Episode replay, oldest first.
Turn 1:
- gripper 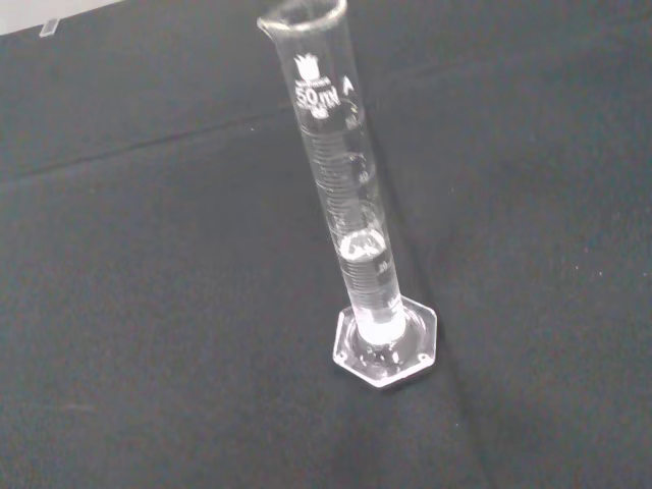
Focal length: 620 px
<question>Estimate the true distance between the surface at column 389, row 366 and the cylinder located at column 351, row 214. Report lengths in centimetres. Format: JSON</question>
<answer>{"estimate_cm": 10.3}</answer>
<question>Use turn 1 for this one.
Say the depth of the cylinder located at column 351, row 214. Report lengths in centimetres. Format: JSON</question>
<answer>{"estimate_cm": 26.9}</answer>
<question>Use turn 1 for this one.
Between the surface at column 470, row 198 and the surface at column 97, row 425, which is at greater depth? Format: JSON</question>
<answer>{"estimate": "surface at column 470, row 198"}</answer>
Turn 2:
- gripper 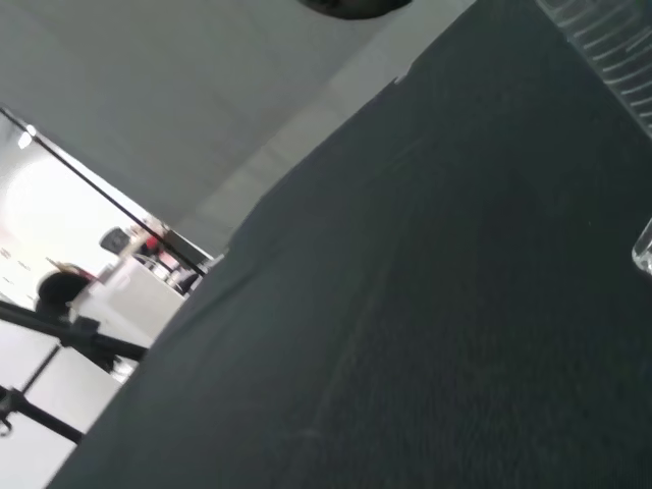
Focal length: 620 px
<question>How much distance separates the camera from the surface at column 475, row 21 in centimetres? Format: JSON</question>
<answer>{"estimate_cm": 63.1}</answer>
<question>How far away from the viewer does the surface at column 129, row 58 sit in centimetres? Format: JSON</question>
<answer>{"estimate_cm": 192.8}</answer>
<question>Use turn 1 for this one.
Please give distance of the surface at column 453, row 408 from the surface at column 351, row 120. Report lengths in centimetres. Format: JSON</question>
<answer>{"estimate_cm": 16.2}</answer>
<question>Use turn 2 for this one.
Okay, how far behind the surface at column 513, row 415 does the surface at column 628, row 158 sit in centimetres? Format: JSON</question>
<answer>{"estimate_cm": 4.9}</answer>
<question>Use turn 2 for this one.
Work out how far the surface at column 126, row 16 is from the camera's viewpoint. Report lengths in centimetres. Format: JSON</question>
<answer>{"estimate_cm": 182.5}</answer>
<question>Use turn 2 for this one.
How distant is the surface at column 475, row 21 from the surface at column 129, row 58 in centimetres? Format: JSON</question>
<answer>{"estimate_cm": 154.3}</answer>
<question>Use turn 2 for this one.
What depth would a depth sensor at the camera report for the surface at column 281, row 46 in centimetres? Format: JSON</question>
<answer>{"estimate_cm": 178.1}</answer>
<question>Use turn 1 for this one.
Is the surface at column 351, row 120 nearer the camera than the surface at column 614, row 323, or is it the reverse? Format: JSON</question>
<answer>{"estimate": "surface at column 351, row 120"}</answer>
